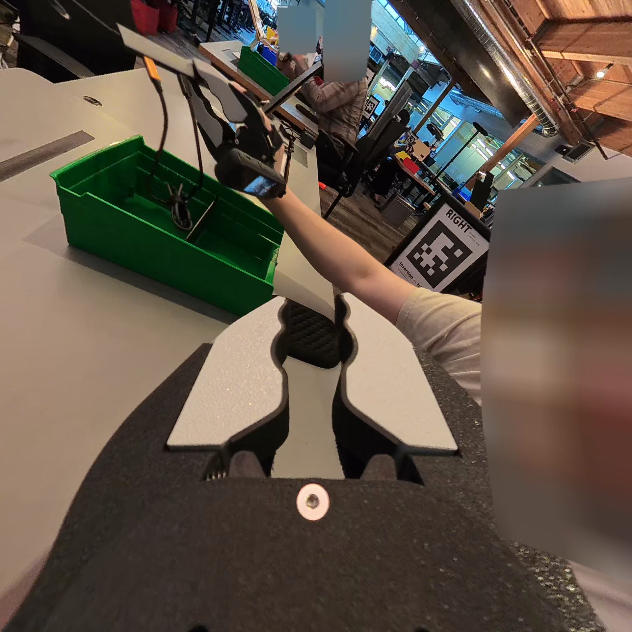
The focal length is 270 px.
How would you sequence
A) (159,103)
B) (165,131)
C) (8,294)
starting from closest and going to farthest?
(8,294) → (165,131) → (159,103)

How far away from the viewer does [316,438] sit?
1.312 feet

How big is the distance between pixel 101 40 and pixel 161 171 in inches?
43.27

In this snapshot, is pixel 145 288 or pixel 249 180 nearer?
pixel 249 180

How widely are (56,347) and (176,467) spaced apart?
0.340 meters

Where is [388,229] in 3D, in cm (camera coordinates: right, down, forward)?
(113.5, -135.7, 416.6)

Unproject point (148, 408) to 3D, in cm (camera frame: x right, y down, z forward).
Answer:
(-4.4, 2.5, 7.0)

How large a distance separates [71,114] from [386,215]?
440.1 centimetres

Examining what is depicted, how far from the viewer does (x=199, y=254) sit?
361mm

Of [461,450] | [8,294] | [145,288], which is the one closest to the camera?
[461,450]

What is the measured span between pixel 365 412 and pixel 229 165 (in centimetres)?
33.6

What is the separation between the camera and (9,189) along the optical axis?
0.366 meters

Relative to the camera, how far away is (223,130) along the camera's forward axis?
0.370 metres

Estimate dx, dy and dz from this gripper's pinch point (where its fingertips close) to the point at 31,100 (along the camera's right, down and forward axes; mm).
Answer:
(-529, -393, 350)

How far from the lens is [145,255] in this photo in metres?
0.369

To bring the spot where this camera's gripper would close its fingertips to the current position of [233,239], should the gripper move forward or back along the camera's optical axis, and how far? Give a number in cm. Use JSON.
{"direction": "forward", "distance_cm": 41.4}

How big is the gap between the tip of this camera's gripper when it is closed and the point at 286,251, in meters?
0.565

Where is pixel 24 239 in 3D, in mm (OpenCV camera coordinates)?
(-371, -98, 338)

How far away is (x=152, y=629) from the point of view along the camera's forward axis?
36 mm

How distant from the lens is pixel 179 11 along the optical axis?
3842 mm

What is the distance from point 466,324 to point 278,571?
47.0cm

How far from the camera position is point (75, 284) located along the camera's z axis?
1.108ft

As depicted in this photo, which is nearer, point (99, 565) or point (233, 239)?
point (99, 565)

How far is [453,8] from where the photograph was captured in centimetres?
443.0

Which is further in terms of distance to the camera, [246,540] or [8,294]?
[8,294]

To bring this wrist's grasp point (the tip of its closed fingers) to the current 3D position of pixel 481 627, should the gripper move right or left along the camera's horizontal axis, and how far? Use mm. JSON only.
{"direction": "right", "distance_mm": 24}

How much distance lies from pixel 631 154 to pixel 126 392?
313.76 inches
